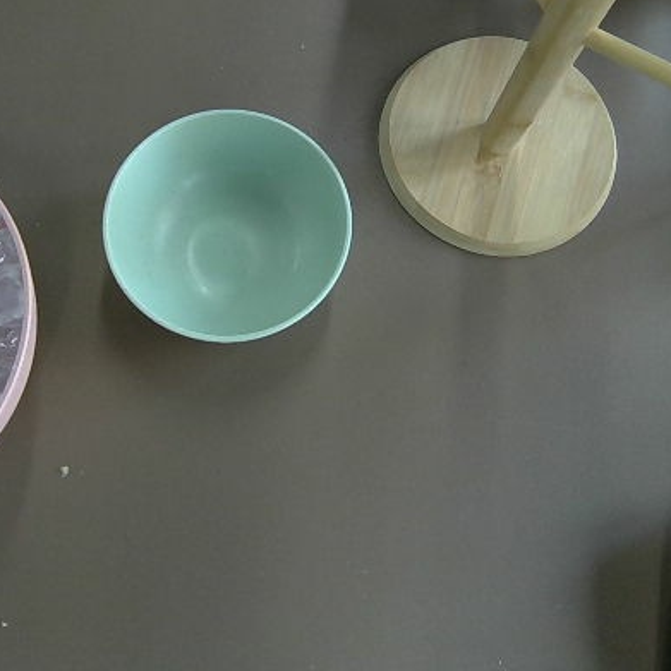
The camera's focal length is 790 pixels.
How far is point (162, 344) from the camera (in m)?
0.465
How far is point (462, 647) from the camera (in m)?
0.420
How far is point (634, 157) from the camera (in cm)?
51.3
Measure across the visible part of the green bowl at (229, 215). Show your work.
Actual size ~ 13.3 cm
Opposite edges: (103, 226), (350, 226)
Size in the image = 350 - 103 = 247 px
